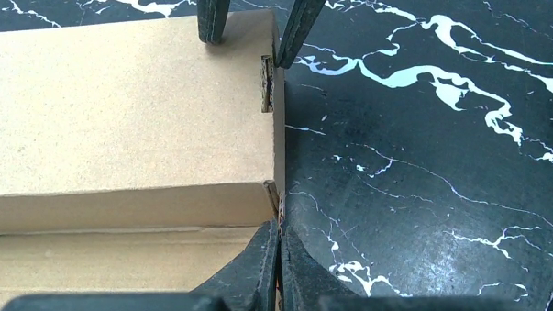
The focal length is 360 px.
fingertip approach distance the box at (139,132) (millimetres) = 32
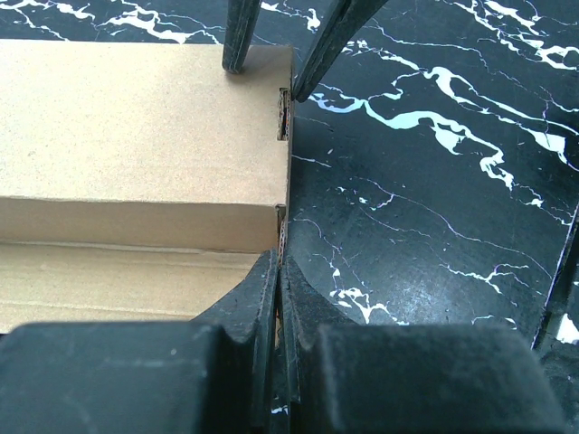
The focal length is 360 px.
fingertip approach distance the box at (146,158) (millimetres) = 32
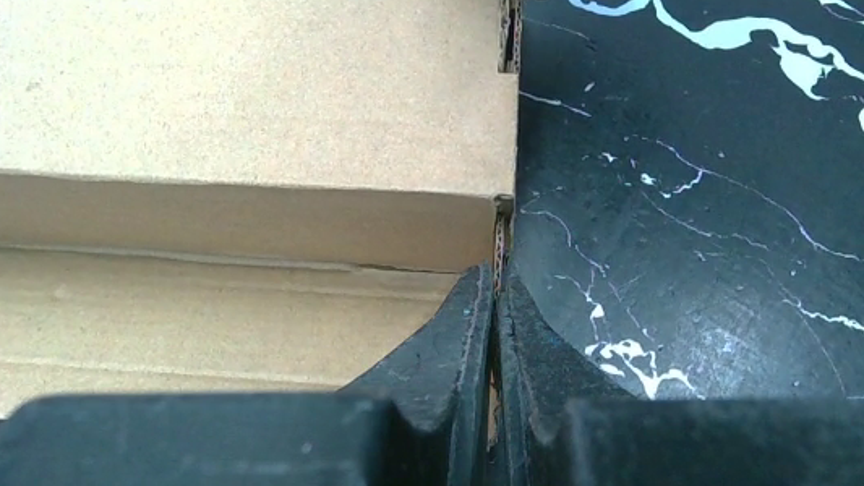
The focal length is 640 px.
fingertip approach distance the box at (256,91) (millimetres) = 29
